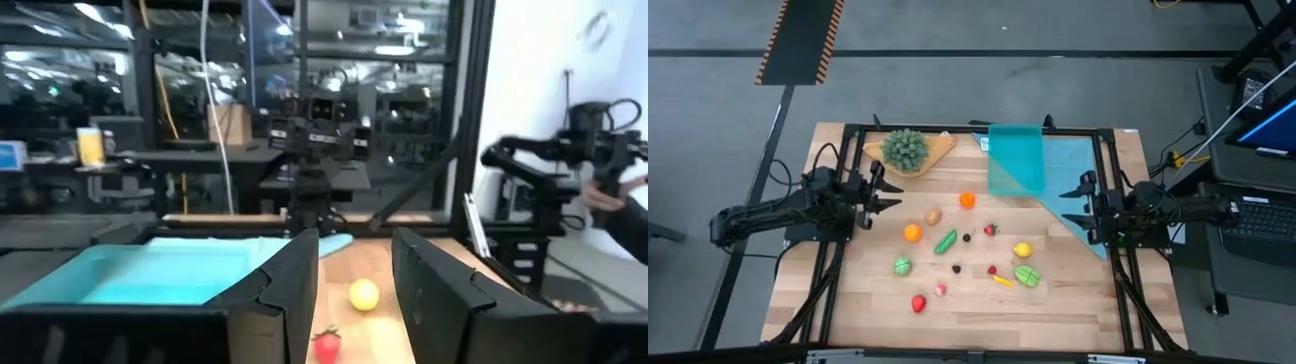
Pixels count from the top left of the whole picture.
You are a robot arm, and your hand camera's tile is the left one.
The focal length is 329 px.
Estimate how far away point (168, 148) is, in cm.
112.9
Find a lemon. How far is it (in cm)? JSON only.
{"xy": [363, 294], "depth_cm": 47.8}
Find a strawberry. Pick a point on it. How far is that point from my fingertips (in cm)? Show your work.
Where the fingertips would meet: at (357, 242), depth ≈ 11.0 cm
Strawberry: at (327, 344), depth ≈ 37.9 cm
Ahead = object depth − fingertip depth = 37.9 − 11.0 = 26.9 cm
Right of the fingertips ≈ -0.9 cm
Down from the fingertips ≈ 16.6 cm
Total distance = √(ahead² + right² + down²) = √(26.9² + (-0.9)² + 16.6²) = 31.6 cm
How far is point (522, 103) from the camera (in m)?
2.85
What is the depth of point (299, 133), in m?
0.57
